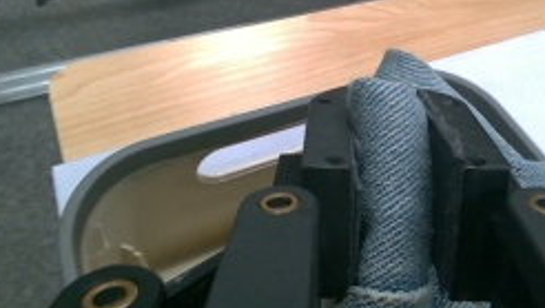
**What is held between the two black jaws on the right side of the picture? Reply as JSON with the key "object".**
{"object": "folded denim fabric"}

**Is the camera closer to the spot at (45, 7) than to the spot at (508, 204)? (yes/no)**
no

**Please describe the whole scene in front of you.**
Your black gripper is pinching a piece of blue denim over a beige container with a grey rim and an oval handle slot. The container is on a white surface, with a light wood surface behind it. Grey carpet is visible beyond that.

**From where this photo was taken, how far away is the spot at (100, 211)? Reply in plain English.**
I'd estimate 7.3 inches.

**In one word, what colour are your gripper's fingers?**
Black

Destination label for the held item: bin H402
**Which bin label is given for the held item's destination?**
The held item should go to bin H402.

**How far does the camera sit from the denim at pixel (386, 178)? Reply in plain English.**
About 3.4 inches.

**Tell which is farther away: the spot at (162, 114) or the spot at (249, 131). Reply in plain English.**
The spot at (162, 114) sits farther back.

